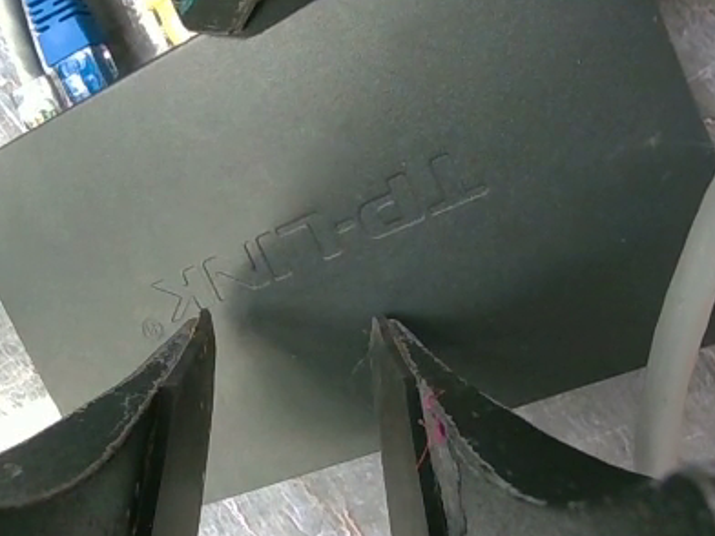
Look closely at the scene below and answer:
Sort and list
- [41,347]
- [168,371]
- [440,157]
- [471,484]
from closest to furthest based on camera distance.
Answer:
[471,484]
[168,371]
[440,157]
[41,347]

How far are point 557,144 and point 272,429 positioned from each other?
8.8cm

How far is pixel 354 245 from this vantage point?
0.151 m

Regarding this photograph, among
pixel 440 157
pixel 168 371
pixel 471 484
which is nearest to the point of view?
pixel 471 484

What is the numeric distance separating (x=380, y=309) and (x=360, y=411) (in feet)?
0.080

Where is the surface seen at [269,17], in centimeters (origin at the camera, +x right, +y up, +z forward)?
(-1.8, 5.1, 14.2)

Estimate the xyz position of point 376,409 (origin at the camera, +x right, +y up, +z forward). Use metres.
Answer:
(0.004, -0.030, 0.152)

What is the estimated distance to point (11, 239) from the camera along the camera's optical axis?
166 mm

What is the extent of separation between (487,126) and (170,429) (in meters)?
0.083

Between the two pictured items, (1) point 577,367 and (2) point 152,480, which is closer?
(2) point 152,480

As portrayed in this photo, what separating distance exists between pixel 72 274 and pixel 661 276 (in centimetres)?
12.8

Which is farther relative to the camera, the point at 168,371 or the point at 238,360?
the point at 238,360

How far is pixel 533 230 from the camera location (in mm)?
144

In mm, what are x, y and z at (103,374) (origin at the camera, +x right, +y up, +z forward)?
(-62, -26, 170)

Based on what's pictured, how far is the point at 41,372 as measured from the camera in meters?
0.173

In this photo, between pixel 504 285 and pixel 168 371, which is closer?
pixel 168 371

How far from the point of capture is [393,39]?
139mm

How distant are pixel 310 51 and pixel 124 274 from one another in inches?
2.63

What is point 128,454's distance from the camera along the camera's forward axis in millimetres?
83

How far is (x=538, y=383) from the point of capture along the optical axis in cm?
15.1

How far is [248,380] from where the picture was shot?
163mm

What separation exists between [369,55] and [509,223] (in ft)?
0.142

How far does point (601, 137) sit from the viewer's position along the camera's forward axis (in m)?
0.137
